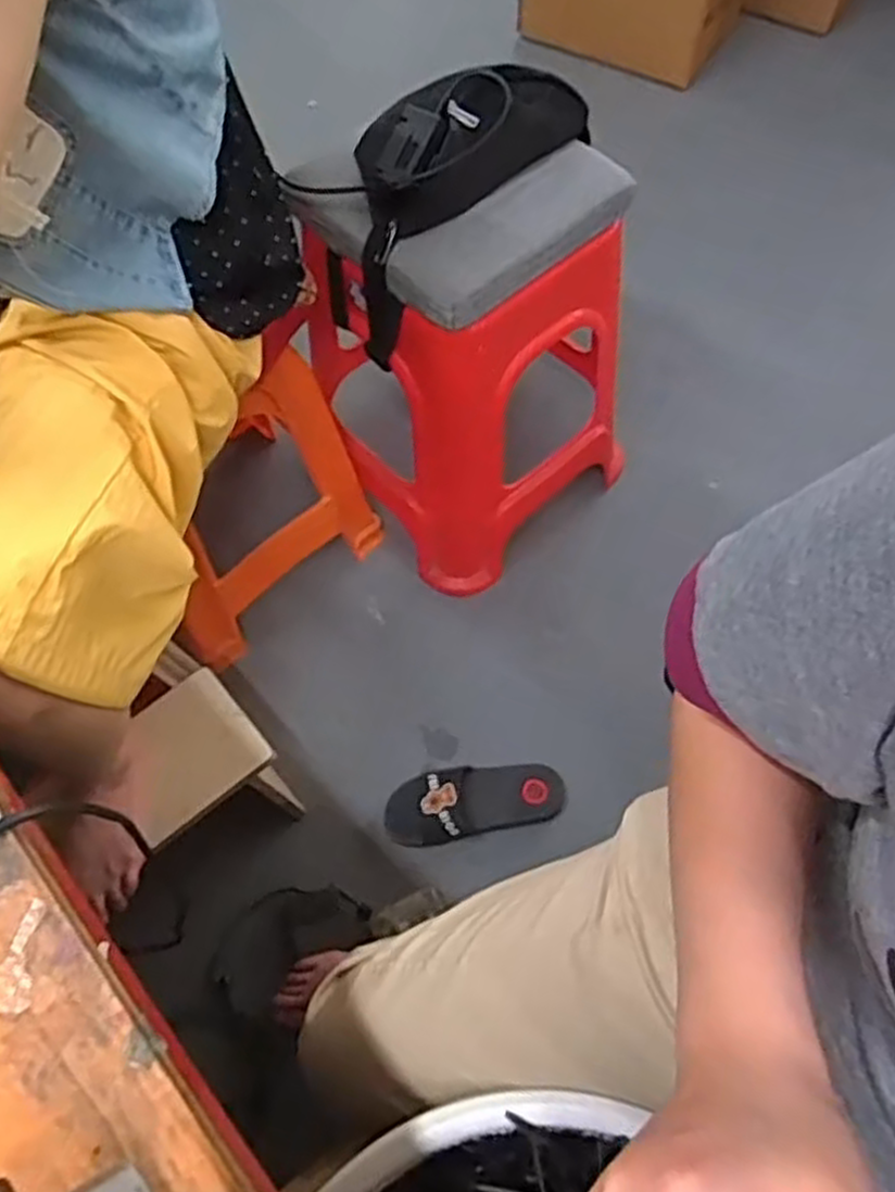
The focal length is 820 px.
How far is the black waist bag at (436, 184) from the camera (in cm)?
92.7
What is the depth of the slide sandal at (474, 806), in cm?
106.0
